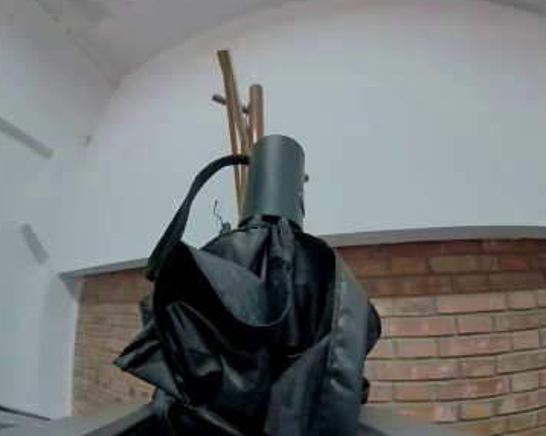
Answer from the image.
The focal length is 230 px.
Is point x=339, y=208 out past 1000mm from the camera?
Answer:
no
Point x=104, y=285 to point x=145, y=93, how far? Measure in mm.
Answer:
1225
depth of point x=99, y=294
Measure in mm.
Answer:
906
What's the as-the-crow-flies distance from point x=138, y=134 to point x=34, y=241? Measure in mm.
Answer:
796
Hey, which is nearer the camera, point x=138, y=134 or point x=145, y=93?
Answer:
point x=138, y=134
